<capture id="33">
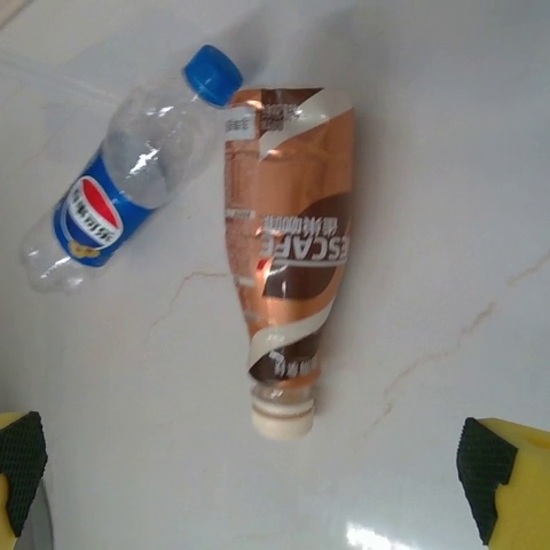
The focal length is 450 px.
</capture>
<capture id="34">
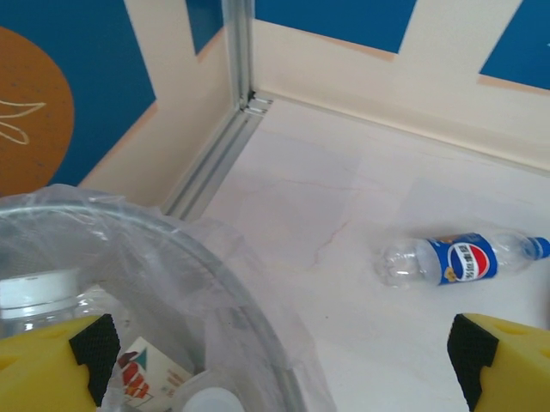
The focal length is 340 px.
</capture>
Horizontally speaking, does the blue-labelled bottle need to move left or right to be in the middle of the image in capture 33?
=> right
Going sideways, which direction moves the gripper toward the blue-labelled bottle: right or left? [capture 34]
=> right
